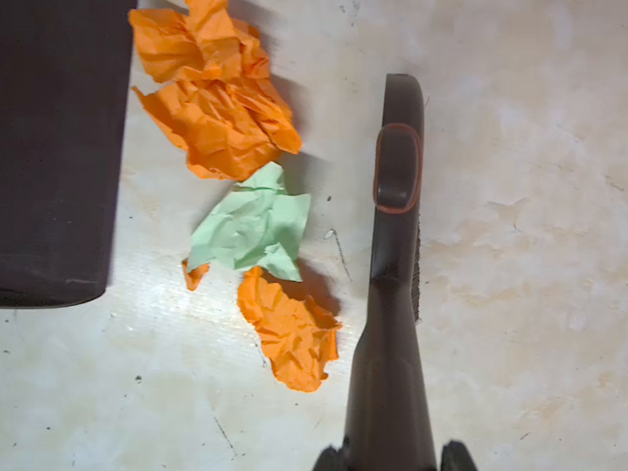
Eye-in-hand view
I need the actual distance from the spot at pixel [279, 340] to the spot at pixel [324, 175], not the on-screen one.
Approx. 0.097 m.
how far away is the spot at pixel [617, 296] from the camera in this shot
Approx. 0.287 m.
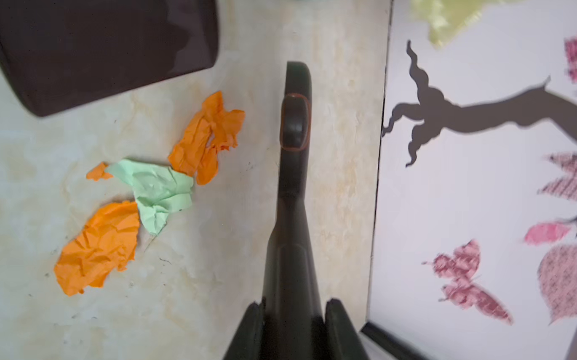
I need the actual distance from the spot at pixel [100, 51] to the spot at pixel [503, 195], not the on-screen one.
Approx. 0.663 m.
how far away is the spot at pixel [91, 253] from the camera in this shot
Approx. 0.277 m.
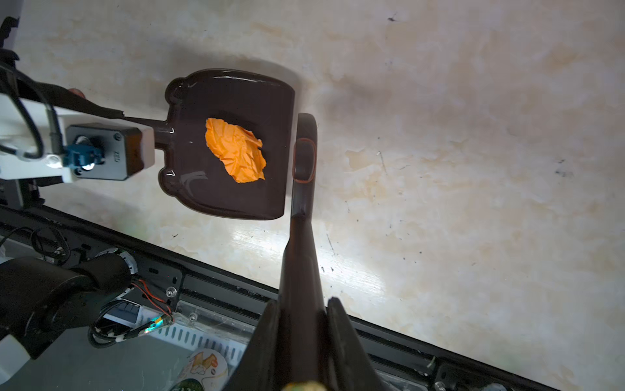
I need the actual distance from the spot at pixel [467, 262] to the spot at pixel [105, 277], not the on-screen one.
Approx. 0.504 m.
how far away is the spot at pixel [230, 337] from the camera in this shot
Approx. 0.344 m.
